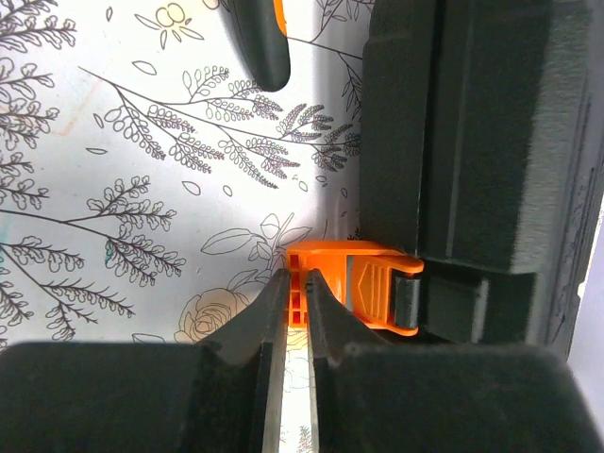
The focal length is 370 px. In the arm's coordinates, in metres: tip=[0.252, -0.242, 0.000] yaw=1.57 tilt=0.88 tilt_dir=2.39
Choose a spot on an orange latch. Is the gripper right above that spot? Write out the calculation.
Orange latch: at (374, 261)
Going straight down, the gripper lands at: (288, 273)
Gap right in the image ≈ 0.021 m
Gap up in the image ≈ 0.008 m
Image right, in the arm's axes = (cos(yaw), sin(yaw)) = (cos(1.57), sin(1.57)) = (0.001, 1.000)
Image up, in the arm's axes = (-sin(yaw), cos(yaw)) = (-1.000, 0.001)
Move = gap right × image right + gap up × image up = 0.021 × (0.001, 1.000) + 0.008 × (-1.000, 0.001) = (-0.008, 0.021) m
New position = tip + move = (0.252, -0.242) + (-0.008, 0.021) = (0.244, -0.221) m
Length of the move = √((-0.008)² + 0.021²) = 0.022 m
Lined up (within 0.02 m)? 0.022 ≥ 0.02, so no
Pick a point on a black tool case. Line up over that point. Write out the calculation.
Black tool case: at (483, 118)
Going straight down, the gripper lands at: (288, 273)
Gap right in the image ≈ 0.026 m
Gap up in the image ≈ 0.061 m
Image right, in the arm's axes = (cos(yaw), sin(yaw)) = (cos(1.57), sin(1.57)) = (0.001, 1.000)
Image up, in the arm's axes = (-sin(yaw), cos(yaw)) = (-1.000, 0.001)
Move = gap right × image right + gap up × image up = 0.026 × (0.001, 1.000) + 0.061 × (-1.000, 0.001) = (-0.061, 0.026) m
New position = tip + move = (0.252, -0.242) + (-0.061, 0.026) = (0.191, -0.216) m
Length of the move = √((-0.061)² + 0.026²) = 0.066 m
Lined up already (within 0.02 m)? 0.066 ≥ 0.02, so no
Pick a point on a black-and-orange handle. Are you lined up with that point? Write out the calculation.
Black-and-orange handle: at (259, 19)
Going straight down, the gripper lands at: (288, 273)
Gap right in the image ≈ -0.019 m
Gap up in the image ≈ 0.089 m
Image right, in the arm's axes = (cos(yaw), sin(yaw)) = (cos(1.57), sin(1.57)) = (0.001, 1.000)
Image up, in the arm's axes = (-sin(yaw), cos(yaw)) = (-1.000, 0.001)
Move = gap right × image right + gap up × image up = -0.019 × (0.001, 1.000) + 0.089 × (-1.000, 0.001) = (-0.089, -0.019) m
New position = tip + move = (0.252, -0.242) + (-0.089, -0.019) = (0.163, -0.261) m
Length of the move = √((-0.089)² + (-0.019)²) = 0.091 m
Lined up (within 0.02 m)? 0.091 ≥ 0.02, so no
